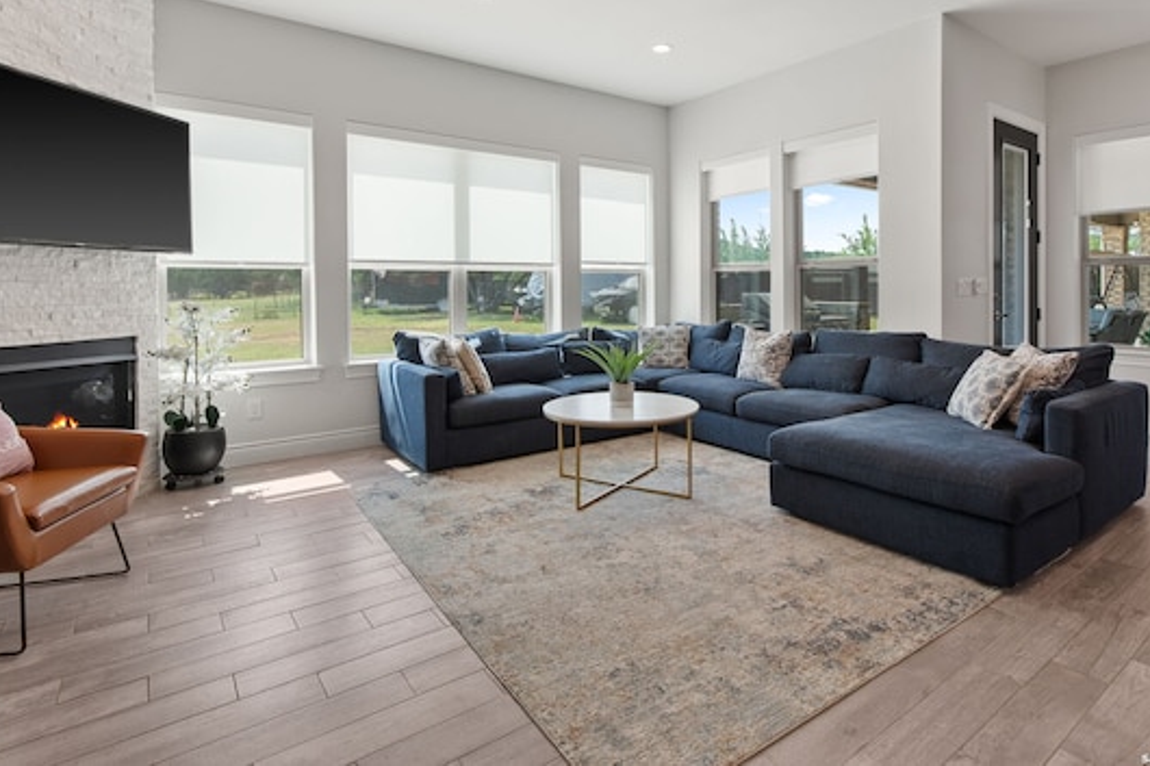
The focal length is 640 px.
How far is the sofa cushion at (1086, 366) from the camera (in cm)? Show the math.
Edge pixels: (1052, 352), (1109, 345)
Physical size ≈ 29.0 cm
Size in pixels = √((1109 − 1052)² + (352 − 345)²) = 57 px
Distance from the camera = focal length × physical size ÷ size in pixels = 640 × 29.0 ÷ 57 = 325.6 cm
